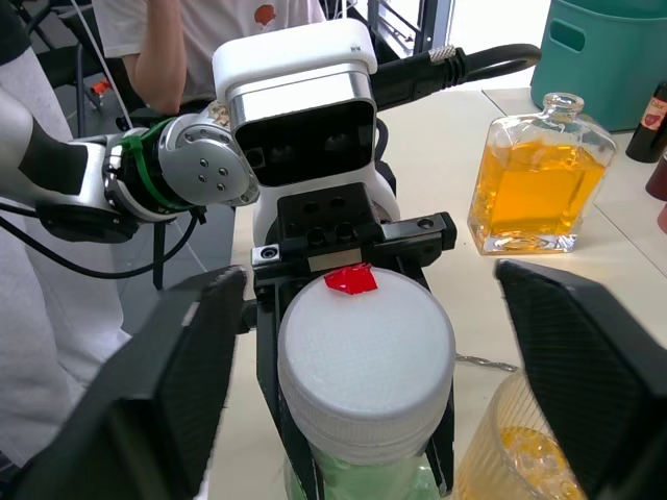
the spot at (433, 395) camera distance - 0.08 meters
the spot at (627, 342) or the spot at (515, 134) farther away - the spot at (515, 134)
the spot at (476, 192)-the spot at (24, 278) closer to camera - the spot at (476, 192)
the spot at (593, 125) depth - 0.32 meters
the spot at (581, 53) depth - 0.50 meters
